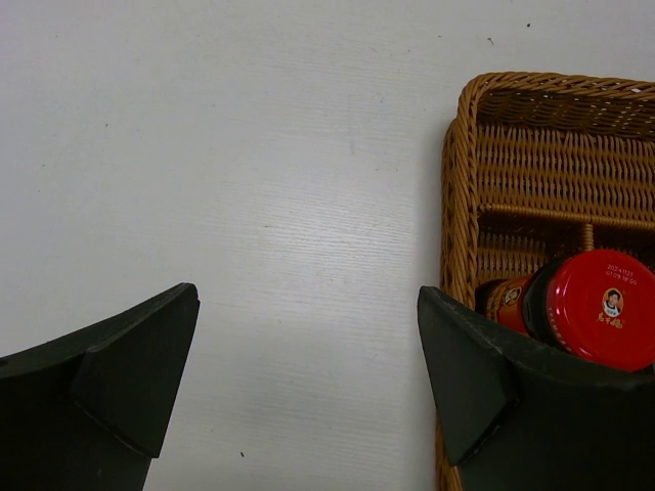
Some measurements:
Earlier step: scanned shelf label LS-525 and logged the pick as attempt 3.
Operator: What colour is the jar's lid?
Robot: The jar's lid is red.
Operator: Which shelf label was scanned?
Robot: LS-525
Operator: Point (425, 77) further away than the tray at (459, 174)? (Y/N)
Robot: Y
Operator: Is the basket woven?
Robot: Yes, it's woven.
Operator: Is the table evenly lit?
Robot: No, brighter near the middle
